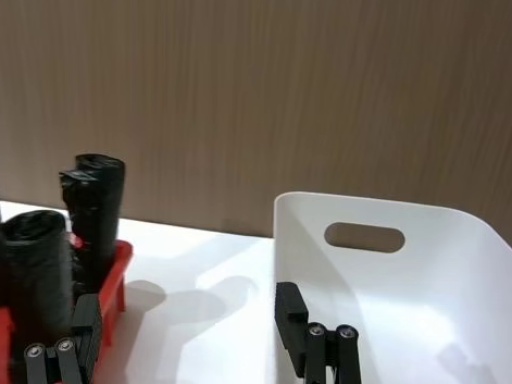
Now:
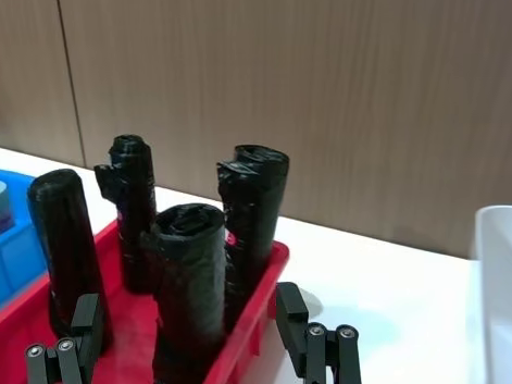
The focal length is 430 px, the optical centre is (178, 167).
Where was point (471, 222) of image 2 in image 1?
[272, 208]
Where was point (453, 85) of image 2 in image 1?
[255, 97]
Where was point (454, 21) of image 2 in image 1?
[251, 46]
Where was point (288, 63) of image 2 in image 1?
[123, 78]
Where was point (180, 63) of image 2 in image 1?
[19, 77]
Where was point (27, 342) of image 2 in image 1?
out of view
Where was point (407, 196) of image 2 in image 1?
[229, 190]
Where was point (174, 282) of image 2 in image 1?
[22, 285]
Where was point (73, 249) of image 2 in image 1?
out of view
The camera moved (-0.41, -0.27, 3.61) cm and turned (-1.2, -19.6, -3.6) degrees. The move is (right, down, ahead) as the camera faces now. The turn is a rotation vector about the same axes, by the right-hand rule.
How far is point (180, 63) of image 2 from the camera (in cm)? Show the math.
Same point in image 1: (19, 77)
Lens distortion: small
With the camera's turn undone = (19, 77) rotated by (1.2, 19.6, 3.6) degrees = (178, 68)
Shift in y = 68 − 63 = 5 px, too small to triangulate
Depth ≈ 55.6 cm
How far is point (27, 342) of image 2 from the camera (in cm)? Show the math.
Same point in image 1: out of view, so can't triangulate
Depth ≈ 34.1 cm
